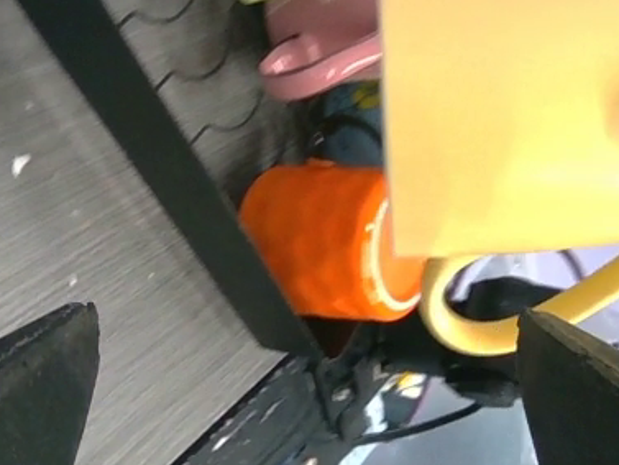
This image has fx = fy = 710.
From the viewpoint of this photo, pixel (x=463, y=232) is 17.0 centimetres away.
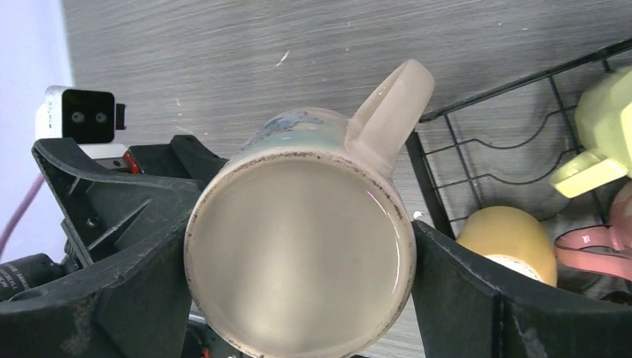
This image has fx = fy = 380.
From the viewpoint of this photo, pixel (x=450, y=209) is 40.1 centimetres away.
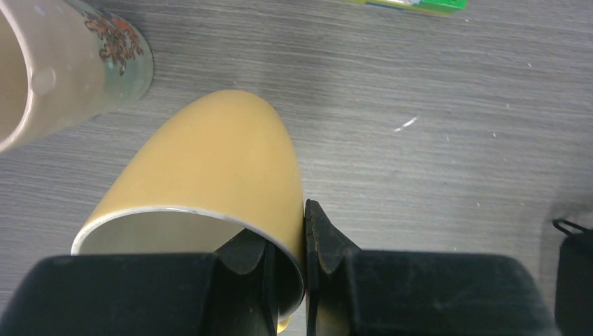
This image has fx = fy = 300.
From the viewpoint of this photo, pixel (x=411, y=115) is 27.0 centimetres away.
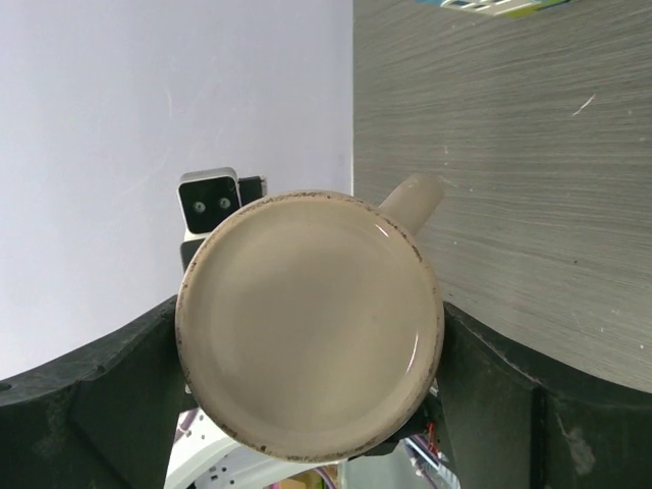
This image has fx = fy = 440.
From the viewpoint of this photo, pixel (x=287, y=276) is 11.2 centimetres away.
